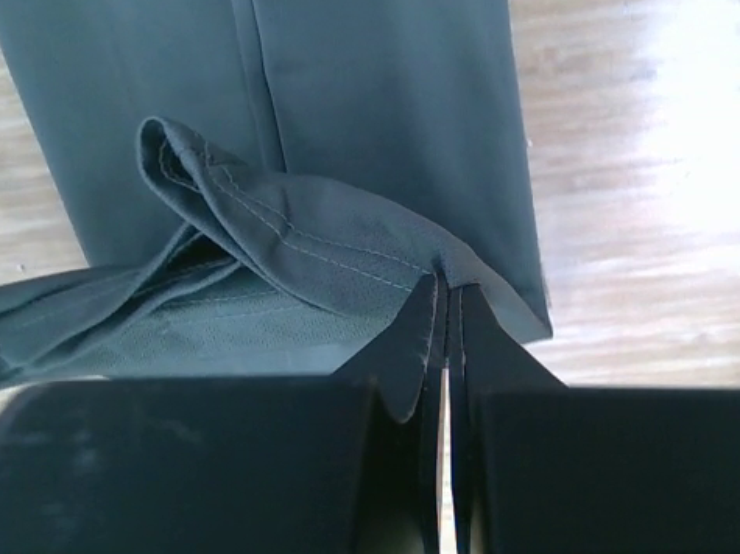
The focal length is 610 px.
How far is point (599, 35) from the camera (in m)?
0.221
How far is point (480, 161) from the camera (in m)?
0.234
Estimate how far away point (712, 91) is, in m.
0.223
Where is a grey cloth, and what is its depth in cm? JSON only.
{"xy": [296, 5], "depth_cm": 22.3}
